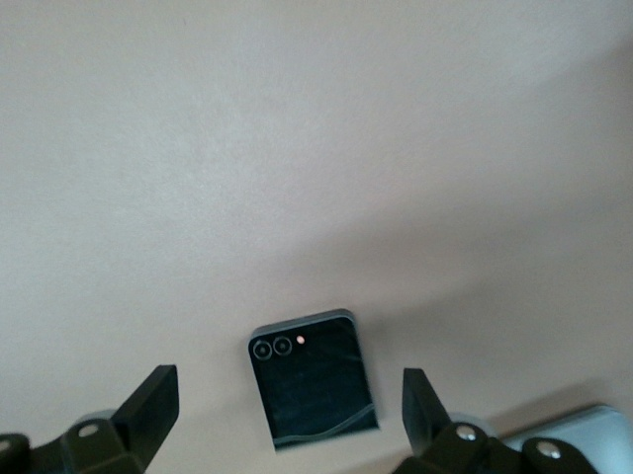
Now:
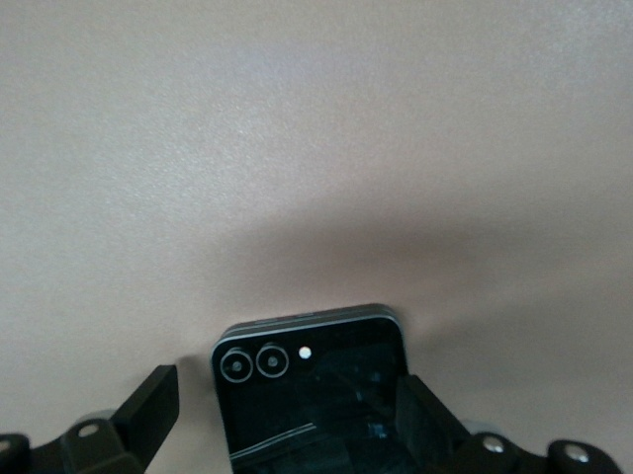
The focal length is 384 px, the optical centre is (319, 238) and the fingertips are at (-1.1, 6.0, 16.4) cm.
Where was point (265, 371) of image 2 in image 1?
[279, 351]
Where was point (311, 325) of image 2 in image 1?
[301, 324]
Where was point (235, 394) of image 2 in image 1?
[264, 366]
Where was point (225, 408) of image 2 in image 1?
[258, 375]
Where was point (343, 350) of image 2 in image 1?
[322, 337]
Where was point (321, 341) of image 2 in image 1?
[309, 332]
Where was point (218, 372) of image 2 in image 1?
[252, 354]
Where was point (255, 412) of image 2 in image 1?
[277, 376]
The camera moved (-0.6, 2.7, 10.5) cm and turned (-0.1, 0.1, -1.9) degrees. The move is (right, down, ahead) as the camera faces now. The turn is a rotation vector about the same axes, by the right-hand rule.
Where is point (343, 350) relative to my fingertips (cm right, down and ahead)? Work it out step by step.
Match in image 1: (322, 337)
Lens distortion: small, but the shift is too small to rely on once the turn is undone
Depth by eye ≈ 14.6 cm
Right of the camera = (x − centre x) × depth / focal length = (343 − 319) × 14.6 / 384 = 0.9 cm
Down from the camera = (y − centre y) × depth / focal length = (350 − 238) × 14.6 / 384 = 4.3 cm
Offset = (right, down, depth) − fingertips = (0.9, 4.3, 14.6) − (-1.1, 6.0, 16.4) = (2.0, -1.7, -1.8) cm
If I closed now, would that point be between the fingertips? no
